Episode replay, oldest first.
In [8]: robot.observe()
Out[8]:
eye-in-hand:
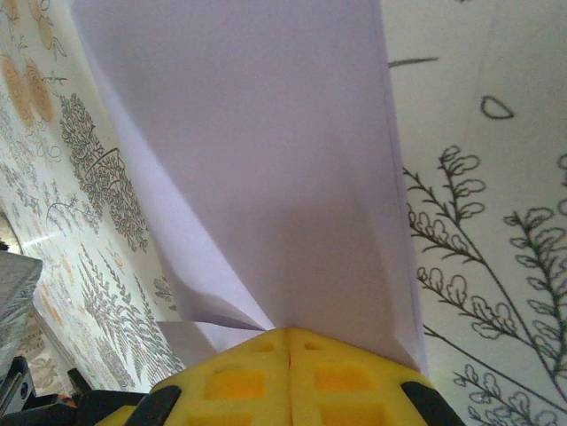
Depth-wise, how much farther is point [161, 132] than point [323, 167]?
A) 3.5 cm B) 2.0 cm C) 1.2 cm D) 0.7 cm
A
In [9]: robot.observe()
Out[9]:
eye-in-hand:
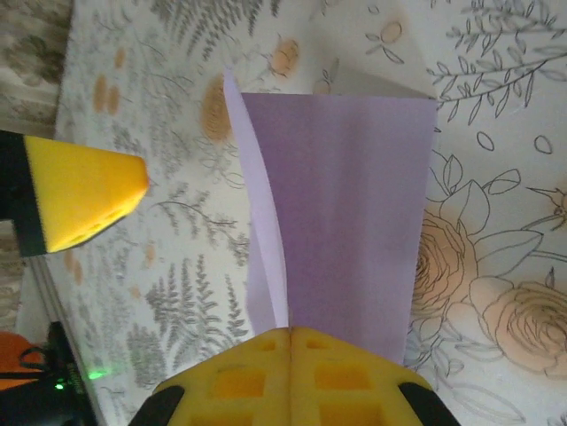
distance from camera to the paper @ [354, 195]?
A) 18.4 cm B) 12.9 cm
B
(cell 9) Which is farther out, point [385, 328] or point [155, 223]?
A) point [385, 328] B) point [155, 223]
B
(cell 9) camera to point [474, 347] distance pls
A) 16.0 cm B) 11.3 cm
B
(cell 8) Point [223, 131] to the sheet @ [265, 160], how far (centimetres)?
1.4 cm
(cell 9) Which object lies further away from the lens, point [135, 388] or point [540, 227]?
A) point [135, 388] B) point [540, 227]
A
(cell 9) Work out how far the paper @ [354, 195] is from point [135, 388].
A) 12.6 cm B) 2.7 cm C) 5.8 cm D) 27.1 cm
D
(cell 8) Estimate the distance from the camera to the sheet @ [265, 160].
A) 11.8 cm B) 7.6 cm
B
